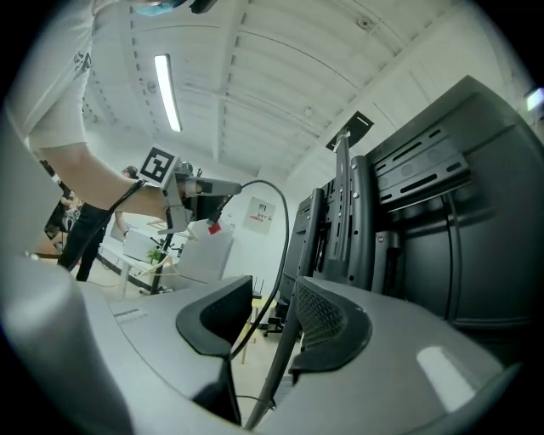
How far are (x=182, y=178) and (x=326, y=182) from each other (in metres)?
2.696

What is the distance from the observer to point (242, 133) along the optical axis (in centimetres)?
189.8

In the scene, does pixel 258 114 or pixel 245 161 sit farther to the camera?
pixel 245 161

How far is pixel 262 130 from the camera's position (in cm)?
177.1

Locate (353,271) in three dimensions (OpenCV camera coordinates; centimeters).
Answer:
(14.7, 10.4, 20.3)

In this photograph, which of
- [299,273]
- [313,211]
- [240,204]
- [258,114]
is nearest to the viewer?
[299,273]

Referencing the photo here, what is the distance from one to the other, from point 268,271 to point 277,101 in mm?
2479

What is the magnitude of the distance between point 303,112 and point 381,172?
164.1 cm

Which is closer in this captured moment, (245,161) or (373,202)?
(373,202)

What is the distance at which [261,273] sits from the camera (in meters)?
1.980

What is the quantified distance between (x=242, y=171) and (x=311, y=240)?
8.067 feet

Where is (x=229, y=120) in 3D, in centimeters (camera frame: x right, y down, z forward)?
(-67.9, -149.2, 167.6)

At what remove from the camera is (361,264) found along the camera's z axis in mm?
198

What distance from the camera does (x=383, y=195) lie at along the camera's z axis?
0.771 feet

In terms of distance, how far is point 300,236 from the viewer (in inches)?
30.94

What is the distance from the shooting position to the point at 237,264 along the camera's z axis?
1.894m

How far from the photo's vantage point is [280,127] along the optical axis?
1.649 meters
